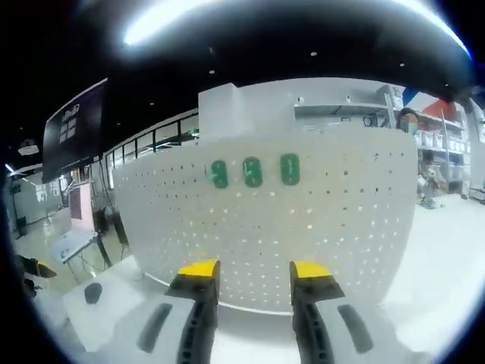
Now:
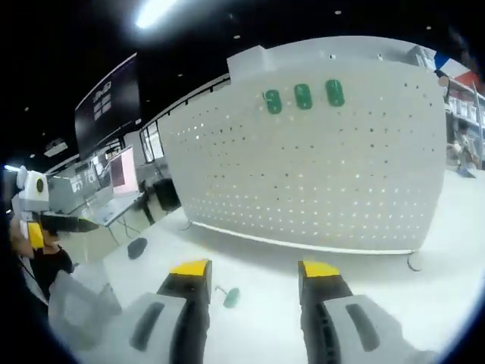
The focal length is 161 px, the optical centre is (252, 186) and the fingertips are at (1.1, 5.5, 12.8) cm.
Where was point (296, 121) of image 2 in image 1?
[244, 198]
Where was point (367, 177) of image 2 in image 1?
[329, 243]
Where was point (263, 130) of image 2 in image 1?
[209, 203]
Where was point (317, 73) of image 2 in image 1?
[272, 146]
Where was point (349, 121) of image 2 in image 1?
[303, 201]
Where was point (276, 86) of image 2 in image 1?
[225, 158]
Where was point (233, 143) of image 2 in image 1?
[180, 211]
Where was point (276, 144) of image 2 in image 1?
[222, 220]
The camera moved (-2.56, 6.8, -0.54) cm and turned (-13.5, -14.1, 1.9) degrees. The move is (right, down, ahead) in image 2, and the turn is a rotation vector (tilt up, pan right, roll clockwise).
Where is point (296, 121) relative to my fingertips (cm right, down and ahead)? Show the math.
Same point in image 1: (244, 198)
Lens distortion: too large to triangulate
Estimated depth ≈ 23.9 cm
Right of the camera ≈ 7.1 cm
Down from the camera ≈ -10.5 cm
Offset = (right, down, depth) − fingertips = (7.1, -10.5, 23.9) − (1.1, 5.5, 12.8) = (6.0, -16.0, 11.1) cm
Would the fingertips close on that exact spot? no
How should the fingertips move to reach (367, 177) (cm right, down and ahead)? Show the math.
Same point in image 1: (329, 243)
Lens distortion: too large to triangulate
Estimated depth ≈ 21.4 cm
Right of the camera ≈ 18.6 cm
Down from the camera ≈ -1.5 cm
Offset = (right, down, depth) − fingertips = (18.6, -1.5, 21.4) − (1.1, 5.5, 12.8) = (17.5, -7.0, 8.6) cm
Would the fingertips close on that exact spot? no
